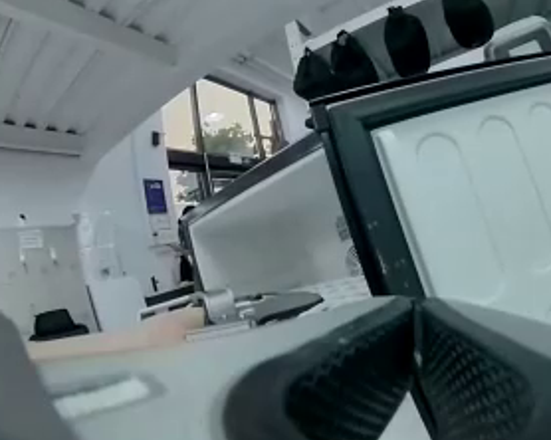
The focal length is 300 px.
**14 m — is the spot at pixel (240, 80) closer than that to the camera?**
yes

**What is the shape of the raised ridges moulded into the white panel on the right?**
The ridges form elongated loops with rounded tops.

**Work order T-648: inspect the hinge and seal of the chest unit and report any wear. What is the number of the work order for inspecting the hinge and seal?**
The work order number is T-648.

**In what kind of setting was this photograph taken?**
An indoor room with white walls

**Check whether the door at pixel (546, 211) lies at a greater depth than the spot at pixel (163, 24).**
no

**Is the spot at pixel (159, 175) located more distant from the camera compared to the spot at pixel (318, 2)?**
yes

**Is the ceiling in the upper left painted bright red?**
No, the ceiling is a pale white or grey colour.

